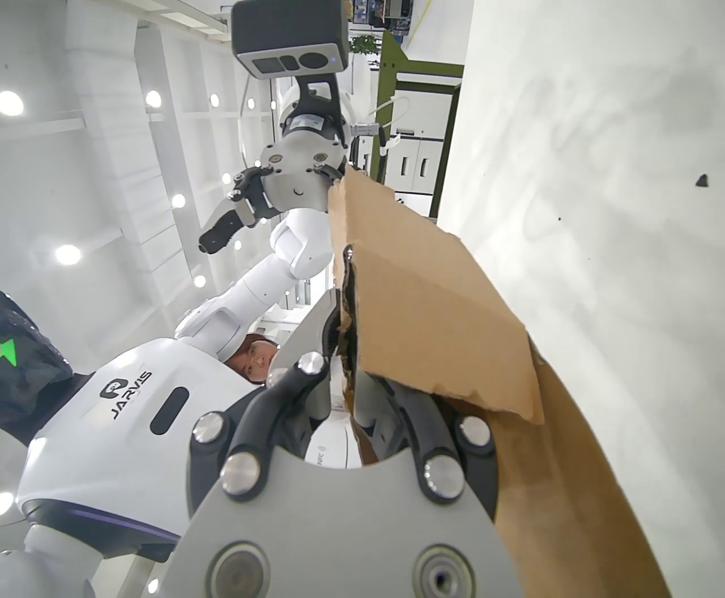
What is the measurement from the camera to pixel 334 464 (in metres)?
0.384

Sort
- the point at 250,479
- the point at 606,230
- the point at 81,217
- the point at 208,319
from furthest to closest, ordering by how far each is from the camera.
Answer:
the point at 81,217
the point at 208,319
the point at 606,230
the point at 250,479

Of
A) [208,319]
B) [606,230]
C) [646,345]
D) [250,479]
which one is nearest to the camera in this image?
[250,479]

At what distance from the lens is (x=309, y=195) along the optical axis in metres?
0.222

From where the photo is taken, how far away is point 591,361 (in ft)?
0.687

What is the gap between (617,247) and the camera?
0.190m

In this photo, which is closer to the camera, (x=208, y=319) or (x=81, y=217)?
(x=208, y=319)

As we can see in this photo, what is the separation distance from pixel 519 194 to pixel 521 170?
1.10 inches

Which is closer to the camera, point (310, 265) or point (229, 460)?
point (229, 460)

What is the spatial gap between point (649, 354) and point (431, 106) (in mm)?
950

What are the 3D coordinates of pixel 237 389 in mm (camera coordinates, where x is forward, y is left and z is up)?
(431, 202, -170)

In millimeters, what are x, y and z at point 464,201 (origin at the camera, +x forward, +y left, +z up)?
(493, -192, 155)

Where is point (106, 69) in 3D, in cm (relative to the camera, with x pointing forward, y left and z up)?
(294.2, 315.6, 268.2)

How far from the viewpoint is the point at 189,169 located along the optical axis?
4240 millimetres

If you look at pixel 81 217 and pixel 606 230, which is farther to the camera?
pixel 81 217

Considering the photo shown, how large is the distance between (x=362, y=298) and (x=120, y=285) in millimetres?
5034

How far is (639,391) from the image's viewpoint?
0.166m

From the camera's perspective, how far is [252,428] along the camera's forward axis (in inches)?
2.48

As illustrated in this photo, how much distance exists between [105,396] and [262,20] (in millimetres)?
445

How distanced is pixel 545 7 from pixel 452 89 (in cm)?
64.7

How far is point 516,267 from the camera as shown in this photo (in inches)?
12.93

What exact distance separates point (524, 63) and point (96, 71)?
4.842m

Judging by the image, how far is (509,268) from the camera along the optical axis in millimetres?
343
